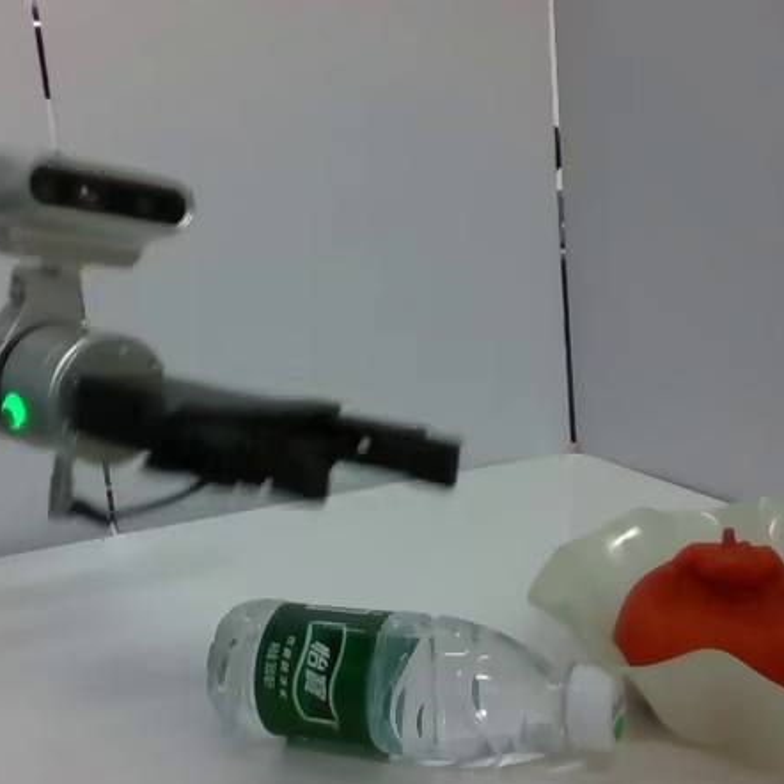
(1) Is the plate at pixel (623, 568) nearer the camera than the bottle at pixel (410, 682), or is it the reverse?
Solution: the bottle
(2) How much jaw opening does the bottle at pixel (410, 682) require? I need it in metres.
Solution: 0.063m
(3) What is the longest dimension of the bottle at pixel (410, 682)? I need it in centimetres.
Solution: 18.4cm
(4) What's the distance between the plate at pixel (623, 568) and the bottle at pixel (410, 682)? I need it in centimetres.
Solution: 16.2cm
